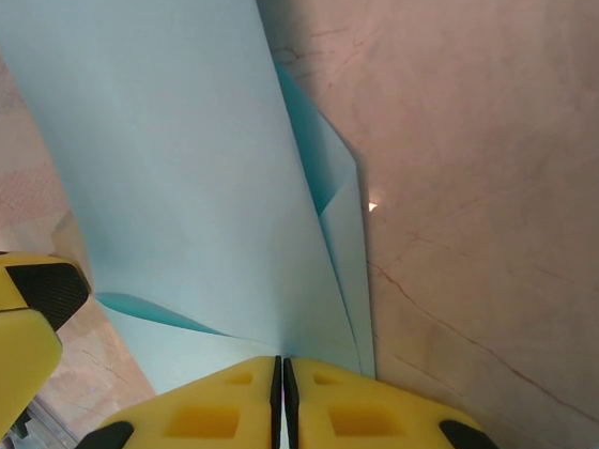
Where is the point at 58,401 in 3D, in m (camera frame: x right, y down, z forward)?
(-0.144, 0.106, 0.243)

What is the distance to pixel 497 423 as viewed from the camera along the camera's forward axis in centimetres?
6.8

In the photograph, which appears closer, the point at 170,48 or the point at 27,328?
the point at 170,48

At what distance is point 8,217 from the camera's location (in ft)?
0.55

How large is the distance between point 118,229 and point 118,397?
96mm

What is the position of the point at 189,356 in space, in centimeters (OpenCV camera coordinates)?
(-3.2, 3.8, 12.0)

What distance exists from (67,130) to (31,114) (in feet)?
0.07

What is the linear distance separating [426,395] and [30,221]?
15.2cm

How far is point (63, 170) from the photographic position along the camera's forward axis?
12.0 cm

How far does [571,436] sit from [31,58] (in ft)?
0.46

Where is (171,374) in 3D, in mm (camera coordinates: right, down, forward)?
(-41, 48, 132)

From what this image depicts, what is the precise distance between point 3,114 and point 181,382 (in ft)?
0.34

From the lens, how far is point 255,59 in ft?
0.21

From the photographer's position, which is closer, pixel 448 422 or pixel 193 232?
pixel 448 422

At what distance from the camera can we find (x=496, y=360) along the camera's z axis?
6.4 cm

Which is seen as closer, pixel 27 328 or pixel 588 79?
pixel 588 79

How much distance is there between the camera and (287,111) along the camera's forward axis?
0.07 metres

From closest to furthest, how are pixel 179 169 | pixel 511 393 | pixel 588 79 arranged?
pixel 588 79 < pixel 511 393 < pixel 179 169

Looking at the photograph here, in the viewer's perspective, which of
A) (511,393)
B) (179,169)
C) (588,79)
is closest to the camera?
(588,79)

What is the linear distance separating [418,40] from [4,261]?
150 mm

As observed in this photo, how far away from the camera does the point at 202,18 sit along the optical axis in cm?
6.8

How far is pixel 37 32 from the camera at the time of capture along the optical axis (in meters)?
0.10

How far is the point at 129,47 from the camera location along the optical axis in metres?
0.08
